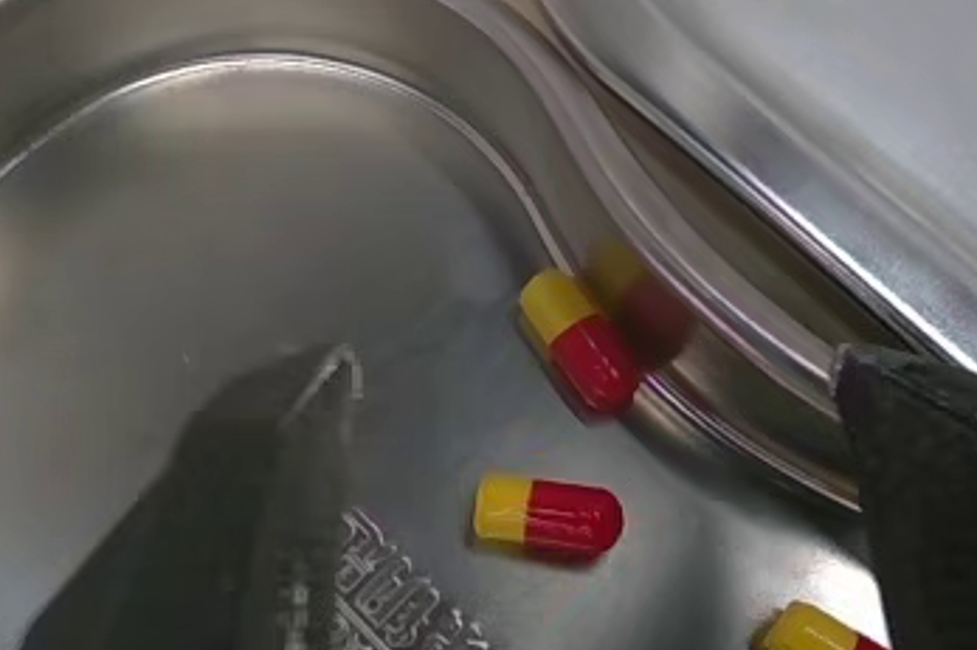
Suppose the tray @ (195, 150) and a cup placed at the exact middle of the image trade positions. Which way does the tray @ (195, 150) travel, left or right?
Answer: Right
Is the tray @ (195, 150) less or more of a hazard to an arm working on the left side of the view than to one on the right?
Answer: More
